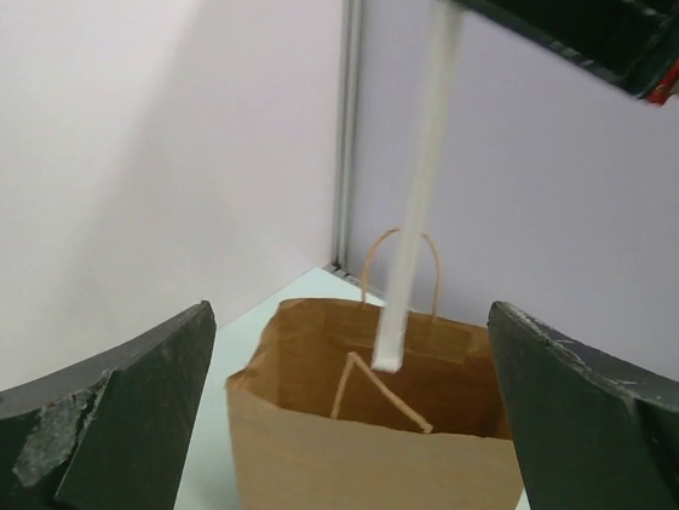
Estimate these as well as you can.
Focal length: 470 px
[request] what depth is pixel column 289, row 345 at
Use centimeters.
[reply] 51.5
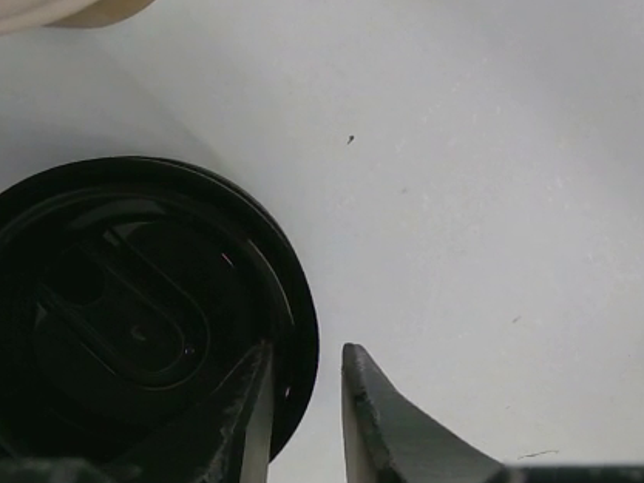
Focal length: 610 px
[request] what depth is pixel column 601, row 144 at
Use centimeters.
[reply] 19.5
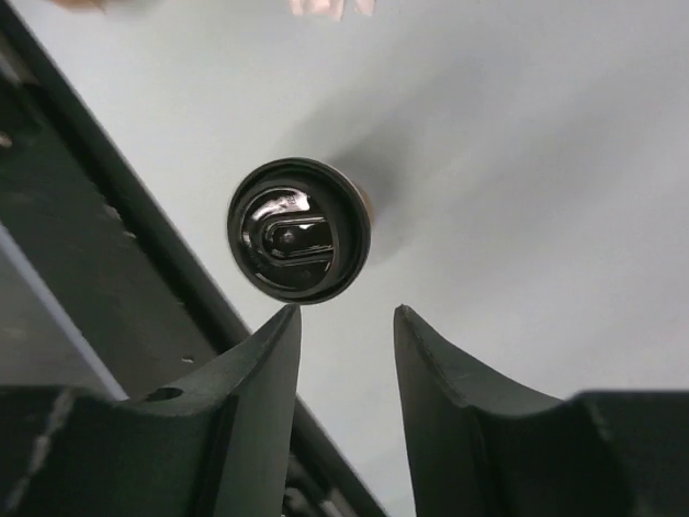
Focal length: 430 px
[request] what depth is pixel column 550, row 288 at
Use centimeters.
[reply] 32.0
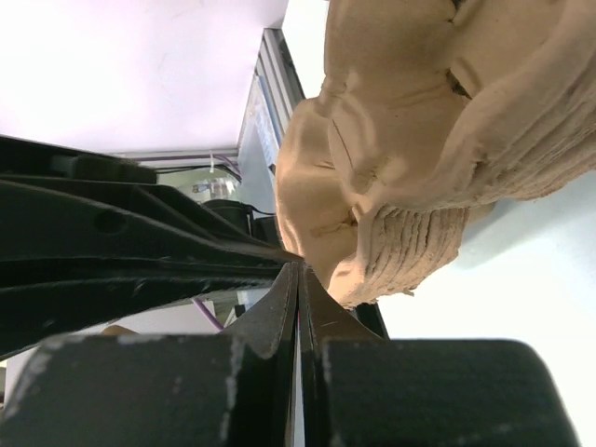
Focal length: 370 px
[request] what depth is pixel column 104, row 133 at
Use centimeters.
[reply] 63.8
